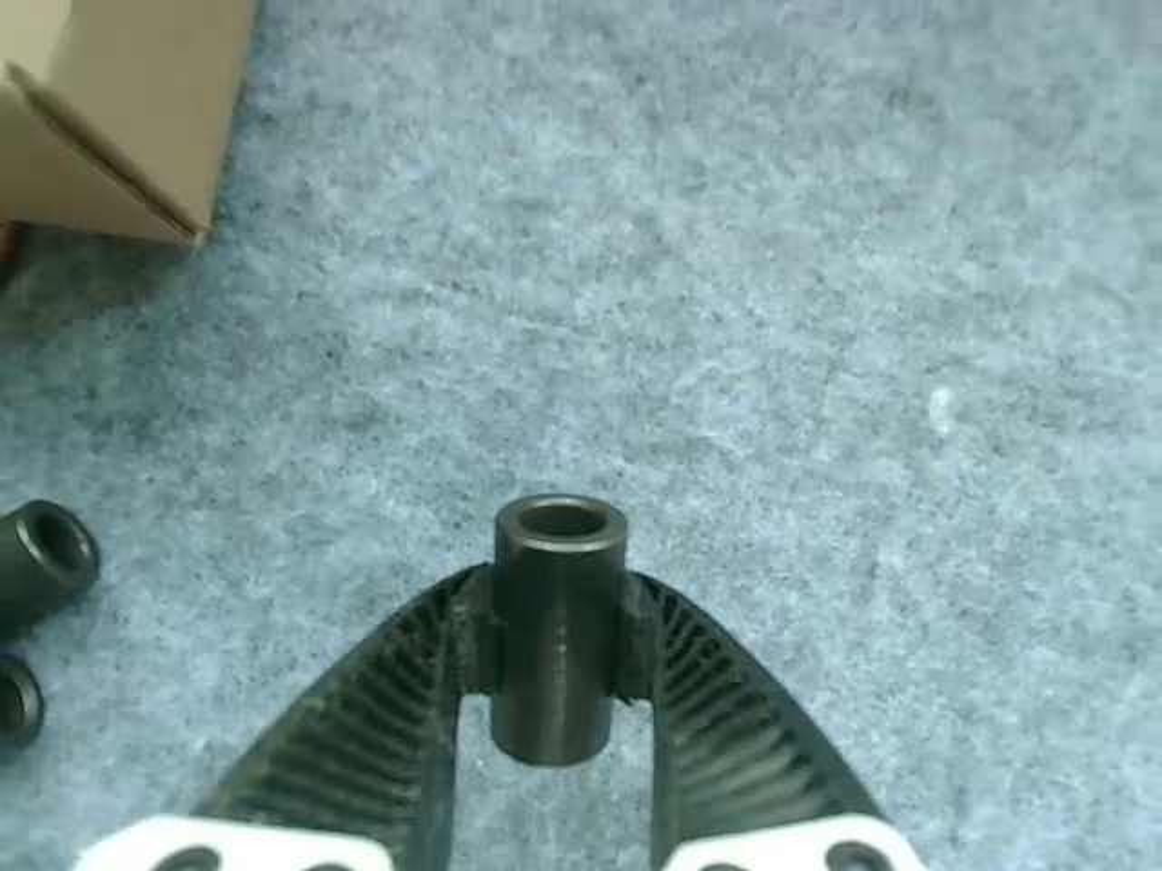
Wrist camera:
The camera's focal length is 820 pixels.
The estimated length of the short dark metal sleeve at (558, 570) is 38 millimeters.
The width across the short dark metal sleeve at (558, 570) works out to 16 millimeters.
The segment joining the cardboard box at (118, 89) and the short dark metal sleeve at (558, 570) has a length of 95 millimeters.
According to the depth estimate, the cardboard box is 120 millimeters from the camera.
